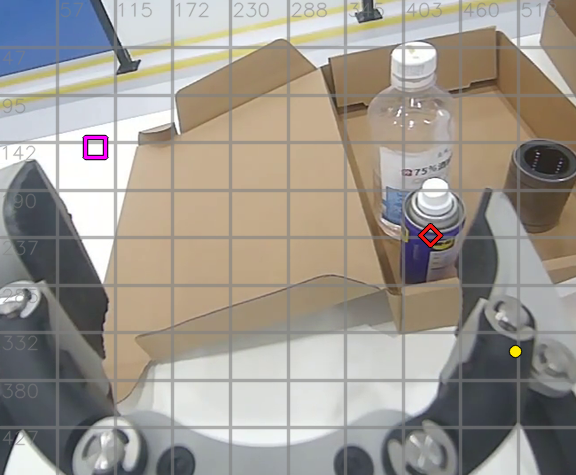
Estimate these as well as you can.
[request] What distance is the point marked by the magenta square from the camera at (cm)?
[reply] 58.0cm.
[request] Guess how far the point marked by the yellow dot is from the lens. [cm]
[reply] 8.2cm.
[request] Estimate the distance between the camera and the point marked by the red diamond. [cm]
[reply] 30.8cm.
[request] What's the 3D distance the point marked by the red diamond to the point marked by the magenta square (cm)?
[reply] 48.0cm.
